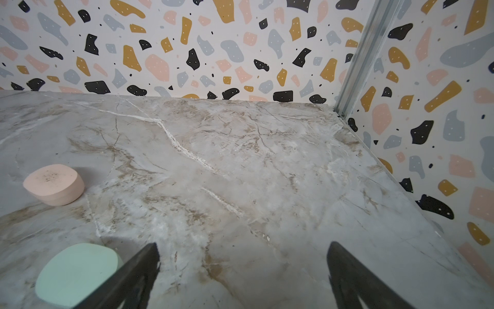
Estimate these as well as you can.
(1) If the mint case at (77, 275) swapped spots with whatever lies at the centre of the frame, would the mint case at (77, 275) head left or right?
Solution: right
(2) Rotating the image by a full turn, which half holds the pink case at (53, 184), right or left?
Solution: left
